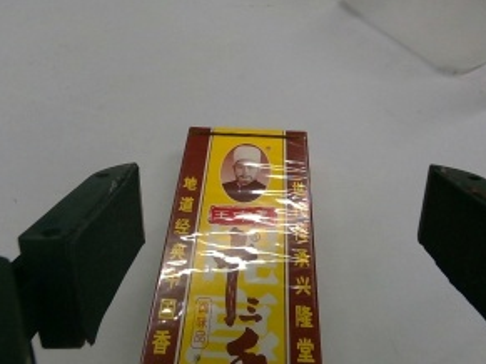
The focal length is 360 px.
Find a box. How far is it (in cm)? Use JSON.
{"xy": [236, 301], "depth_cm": 12.4}
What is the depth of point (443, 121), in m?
0.223
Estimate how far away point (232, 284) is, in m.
0.128
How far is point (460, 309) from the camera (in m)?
0.152
